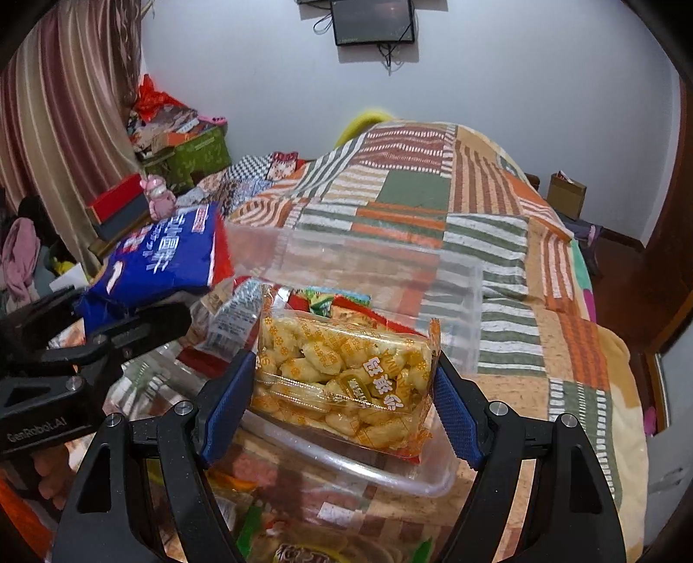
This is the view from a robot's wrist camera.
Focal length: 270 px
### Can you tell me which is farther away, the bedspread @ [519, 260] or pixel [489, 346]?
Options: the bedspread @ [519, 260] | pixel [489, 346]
the bedspread @ [519, 260]

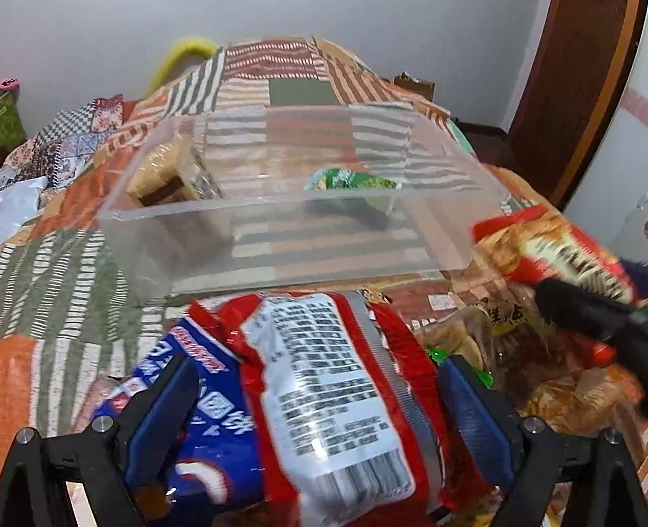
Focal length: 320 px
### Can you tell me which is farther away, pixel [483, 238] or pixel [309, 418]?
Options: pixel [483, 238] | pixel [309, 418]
pixel [483, 238]

